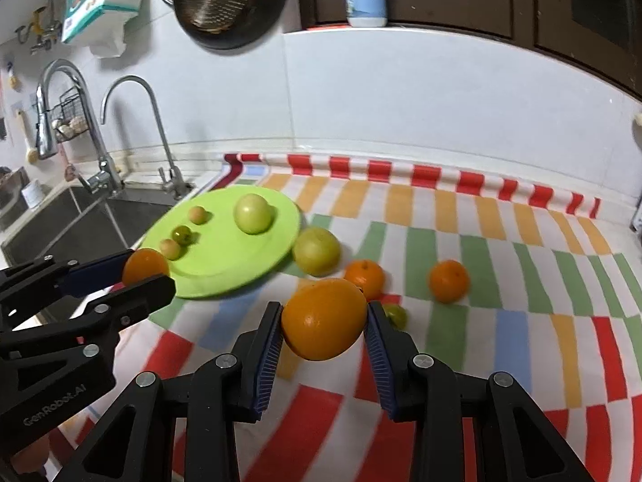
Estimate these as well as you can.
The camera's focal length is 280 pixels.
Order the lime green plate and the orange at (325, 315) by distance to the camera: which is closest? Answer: That's the orange.
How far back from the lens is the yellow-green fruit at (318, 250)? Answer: I'd say 10.5 inches.
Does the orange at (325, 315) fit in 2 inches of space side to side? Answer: Yep.
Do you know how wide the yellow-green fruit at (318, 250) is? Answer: That'd be about 1.9 inches.
